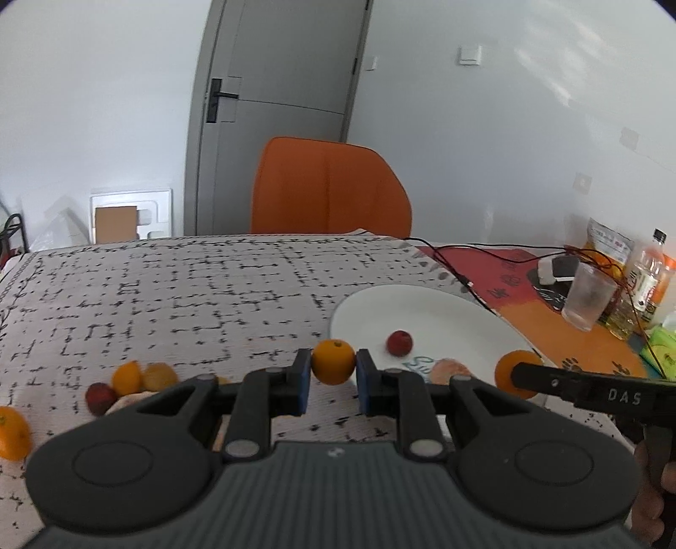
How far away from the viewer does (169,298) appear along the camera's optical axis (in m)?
0.30

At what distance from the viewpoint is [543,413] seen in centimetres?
6.3

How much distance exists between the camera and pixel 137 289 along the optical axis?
30.4 centimetres

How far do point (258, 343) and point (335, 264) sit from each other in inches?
7.99

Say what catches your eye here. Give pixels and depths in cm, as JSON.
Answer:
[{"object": "small red fruit", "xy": [399, 343], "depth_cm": 28.1}, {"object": "white plate", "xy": [423, 304], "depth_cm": 33.7}, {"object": "orange chair", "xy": [330, 190], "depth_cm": 82.6}]

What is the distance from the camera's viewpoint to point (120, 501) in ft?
0.12

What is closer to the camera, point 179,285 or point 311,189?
point 179,285

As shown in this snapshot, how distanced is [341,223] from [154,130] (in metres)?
1.15

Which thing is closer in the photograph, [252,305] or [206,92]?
[252,305]

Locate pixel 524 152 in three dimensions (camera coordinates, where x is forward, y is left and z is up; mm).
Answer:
(777, -580, 398)

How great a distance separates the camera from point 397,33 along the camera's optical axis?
1186 millimetres

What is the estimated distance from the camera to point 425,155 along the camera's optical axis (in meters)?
1.18

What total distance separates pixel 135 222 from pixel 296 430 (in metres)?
1.58

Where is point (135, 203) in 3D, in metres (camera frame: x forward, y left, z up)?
(1.343, 1.024, 0.402)

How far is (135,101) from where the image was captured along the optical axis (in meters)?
1.11

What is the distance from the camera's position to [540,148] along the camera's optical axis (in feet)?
2.37

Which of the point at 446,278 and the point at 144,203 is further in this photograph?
the point at 144,203

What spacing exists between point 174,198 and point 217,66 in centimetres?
72.5
